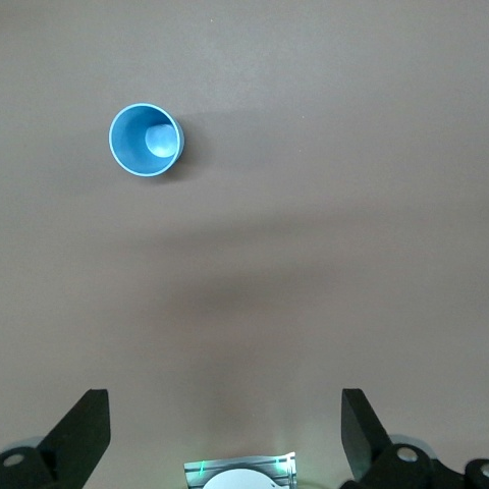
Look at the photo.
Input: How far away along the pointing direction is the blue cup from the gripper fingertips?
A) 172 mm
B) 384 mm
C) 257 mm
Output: B
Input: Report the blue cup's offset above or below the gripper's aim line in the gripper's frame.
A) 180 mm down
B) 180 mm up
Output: B
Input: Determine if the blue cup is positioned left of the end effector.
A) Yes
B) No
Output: A
